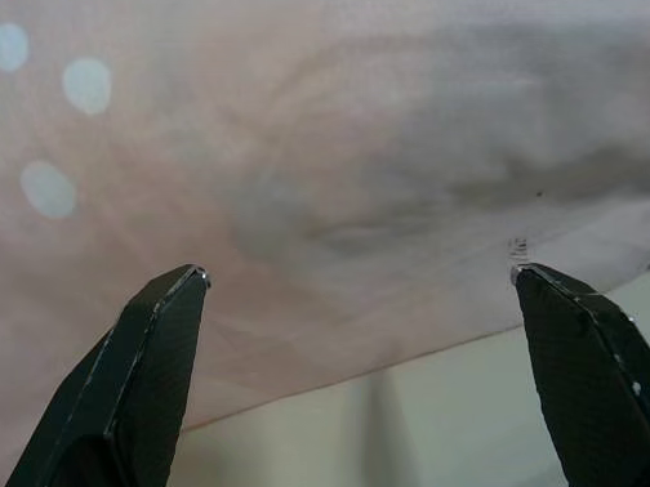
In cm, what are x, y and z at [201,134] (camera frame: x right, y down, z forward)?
(-3.0, -2.7, 12.7)

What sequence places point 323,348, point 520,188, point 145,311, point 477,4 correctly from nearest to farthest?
point 145,311 → point 477,4 → point 520,188 → point 323,348

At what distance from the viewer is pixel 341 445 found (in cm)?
18.6

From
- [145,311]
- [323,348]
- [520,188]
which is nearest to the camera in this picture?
[145,311]

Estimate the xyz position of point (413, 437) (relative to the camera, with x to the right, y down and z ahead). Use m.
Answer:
(0.031, 0.068, 0.185)

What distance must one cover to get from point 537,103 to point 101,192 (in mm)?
114

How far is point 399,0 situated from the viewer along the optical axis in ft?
0.402

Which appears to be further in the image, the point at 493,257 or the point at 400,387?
the point at 400,387

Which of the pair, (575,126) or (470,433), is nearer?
(575,126)

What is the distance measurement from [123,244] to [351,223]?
61 mm

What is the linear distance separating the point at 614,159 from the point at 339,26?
91mm

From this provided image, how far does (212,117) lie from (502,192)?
0.085 m

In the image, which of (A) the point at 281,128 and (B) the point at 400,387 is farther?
(B) the point at 400,387

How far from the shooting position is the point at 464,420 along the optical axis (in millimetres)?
185

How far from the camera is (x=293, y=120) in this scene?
0.127 metres

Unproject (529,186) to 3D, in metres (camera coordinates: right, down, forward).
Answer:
(0.060, -0.017, 0.153)

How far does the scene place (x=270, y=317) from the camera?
0.538ft

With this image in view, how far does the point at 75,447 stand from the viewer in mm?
65

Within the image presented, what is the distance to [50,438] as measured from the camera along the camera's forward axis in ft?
0.216

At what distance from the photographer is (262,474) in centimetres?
18.6

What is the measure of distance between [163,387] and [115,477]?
0.016 meters

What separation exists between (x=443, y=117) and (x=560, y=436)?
7.8 cm

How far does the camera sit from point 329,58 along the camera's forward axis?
0.405 ft
